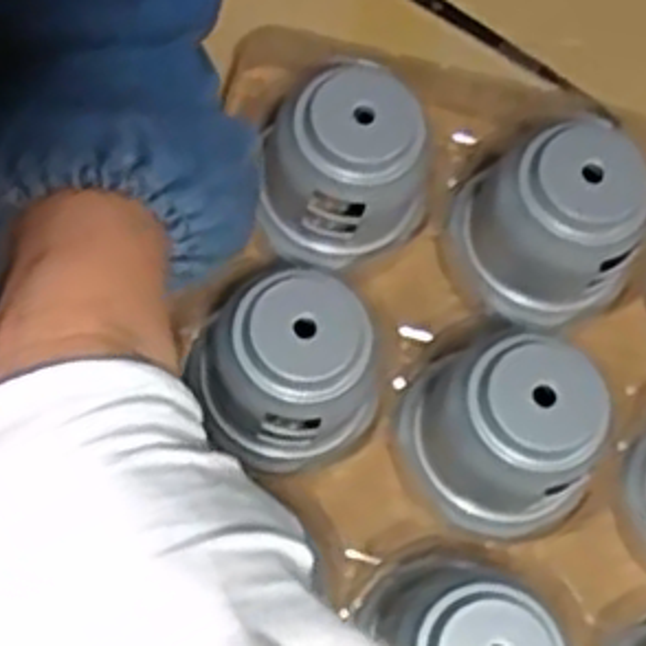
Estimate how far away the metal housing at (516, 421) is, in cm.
54.5
